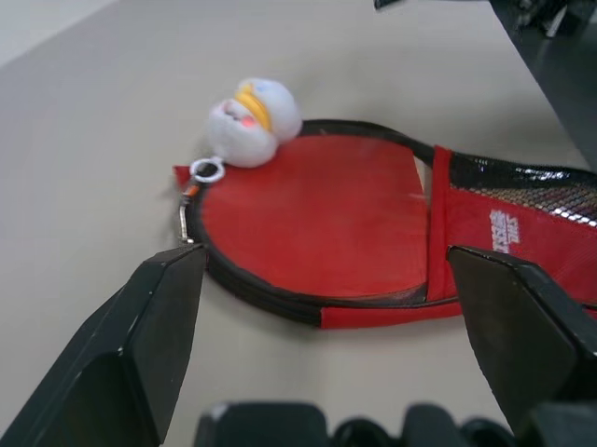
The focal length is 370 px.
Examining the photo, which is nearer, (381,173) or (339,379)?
(339,379)

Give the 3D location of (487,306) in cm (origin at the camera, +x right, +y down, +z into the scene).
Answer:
(4.4, 1.8, 8.3)

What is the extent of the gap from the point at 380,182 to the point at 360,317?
0.348 ft

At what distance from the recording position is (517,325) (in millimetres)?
72

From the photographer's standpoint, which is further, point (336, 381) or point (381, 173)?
point (381, 173)

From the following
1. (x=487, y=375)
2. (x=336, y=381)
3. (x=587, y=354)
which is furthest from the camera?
(x=336, y=381)

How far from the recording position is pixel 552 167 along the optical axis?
0.799ft

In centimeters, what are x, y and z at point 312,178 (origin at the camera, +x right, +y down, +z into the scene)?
(1.0, -3.4, 25.3)

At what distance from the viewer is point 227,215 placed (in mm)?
225

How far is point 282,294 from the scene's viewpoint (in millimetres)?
183

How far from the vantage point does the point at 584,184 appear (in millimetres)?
230

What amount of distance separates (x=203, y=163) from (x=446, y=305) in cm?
18.1

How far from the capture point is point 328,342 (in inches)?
7.01

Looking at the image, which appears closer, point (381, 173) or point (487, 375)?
point (487, 375)

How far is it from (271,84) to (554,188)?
201mm

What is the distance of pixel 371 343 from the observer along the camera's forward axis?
17.8cm

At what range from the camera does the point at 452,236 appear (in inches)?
7.92

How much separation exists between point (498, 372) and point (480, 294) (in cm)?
1.7

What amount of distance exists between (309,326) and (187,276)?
109 millimetres

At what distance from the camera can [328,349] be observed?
0.17 meters

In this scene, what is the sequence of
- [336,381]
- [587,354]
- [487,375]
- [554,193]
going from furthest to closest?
[554,193], [336,381], [487,375], [587,354]

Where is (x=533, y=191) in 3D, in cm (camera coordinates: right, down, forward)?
(14.9, -2.3, 22.7)

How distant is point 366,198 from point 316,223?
39 mm
